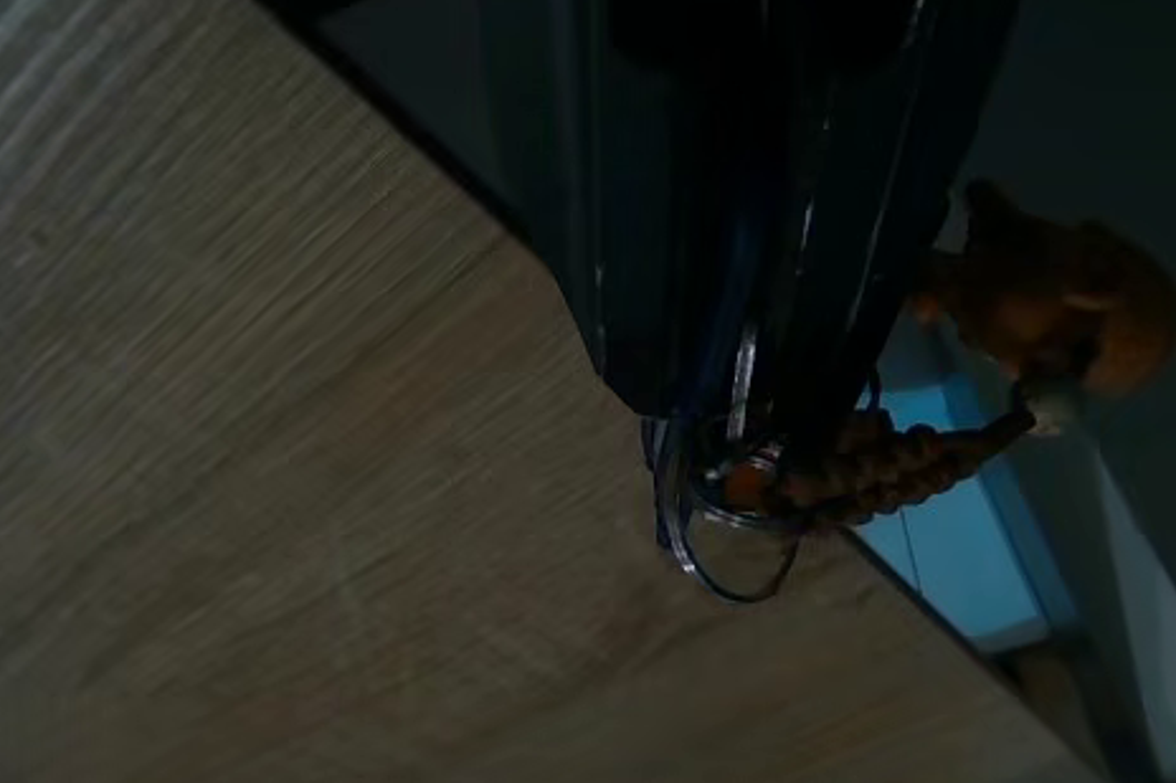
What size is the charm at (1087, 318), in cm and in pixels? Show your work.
Physical span ≈ 2.2 cm
Endpoints: (964, 247), (1164, 362)
Apparent span = √((1164 − 964)² + (362 − 247)²) = 231 px
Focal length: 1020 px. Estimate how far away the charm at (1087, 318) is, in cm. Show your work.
Depth = focal length × physical span ÷ apparent span = 1020 × 2.2 ÷ 231 = 9.7 cm
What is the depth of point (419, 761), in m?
0.302
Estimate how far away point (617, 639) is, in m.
0.263
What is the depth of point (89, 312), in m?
0.165
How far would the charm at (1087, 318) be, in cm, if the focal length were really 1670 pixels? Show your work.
Depth = focal length × physical span ÷ apparent span = 1670 × 2.2 ÷ 231 = 15.9 cm
